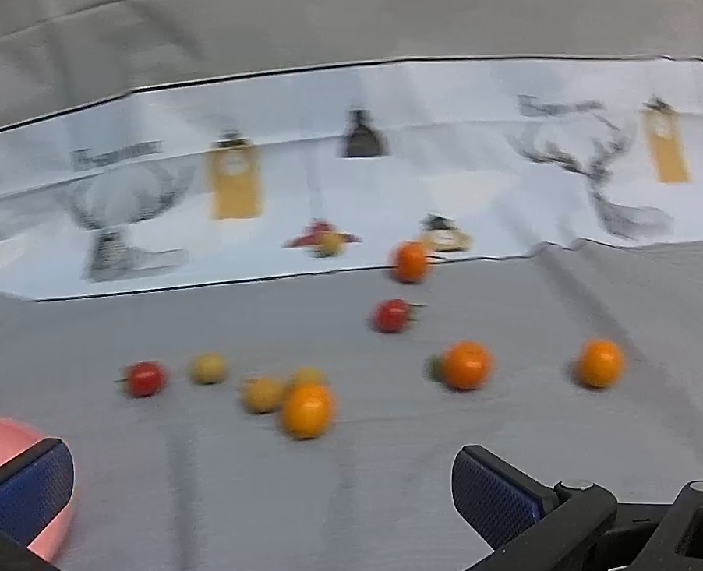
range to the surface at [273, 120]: 721 mm
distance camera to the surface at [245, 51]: 682 mm
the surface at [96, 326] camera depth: 553 mm
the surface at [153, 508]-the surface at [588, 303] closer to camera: the surface at [153, 508]
